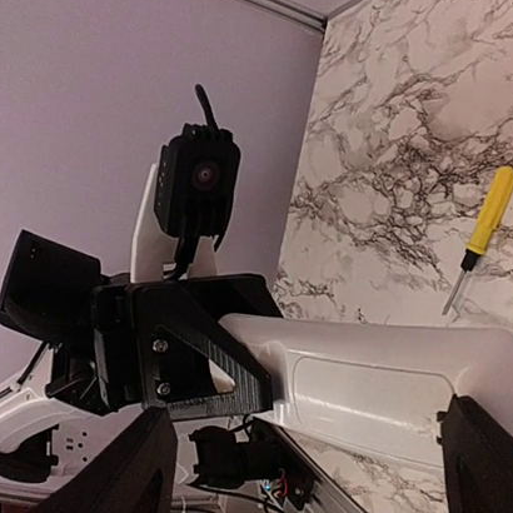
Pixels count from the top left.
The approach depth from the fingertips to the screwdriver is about 10.1 in.
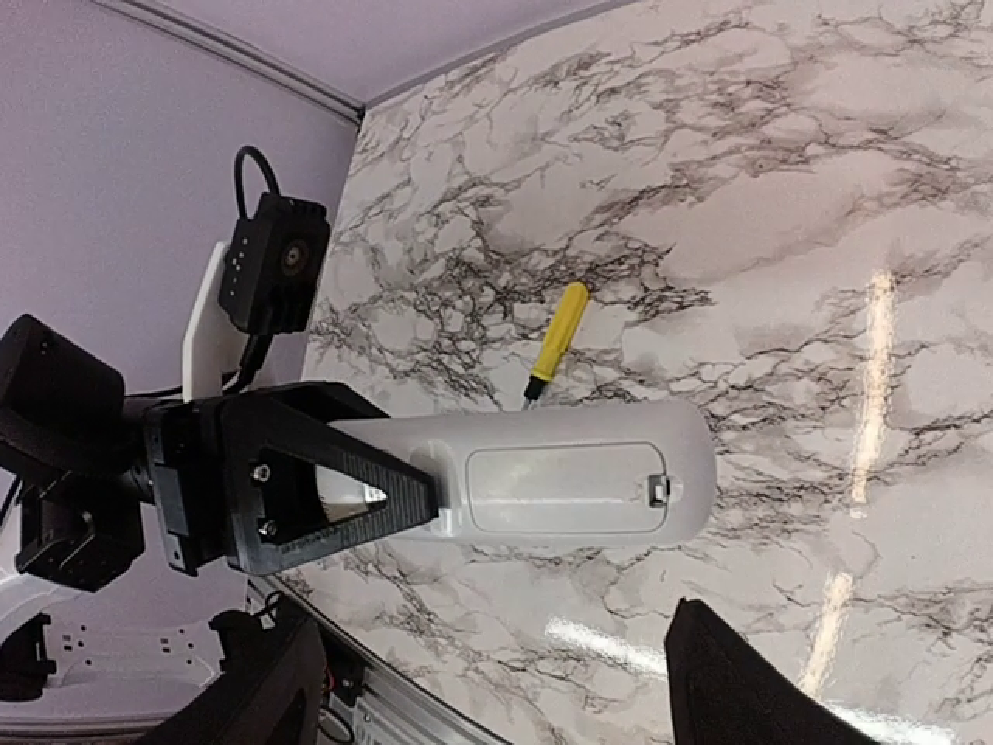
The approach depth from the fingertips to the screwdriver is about 12.9 in.
